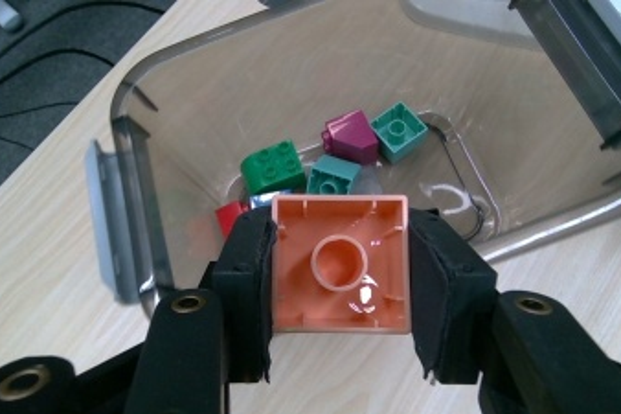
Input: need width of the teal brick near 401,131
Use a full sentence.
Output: To fit around the teal brick near 401,131, the fingers should spread 3.5 centimetres.
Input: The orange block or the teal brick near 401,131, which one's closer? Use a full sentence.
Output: Checking the teal brick near 401,131 against the orange block, the one with less depth is the orange block.
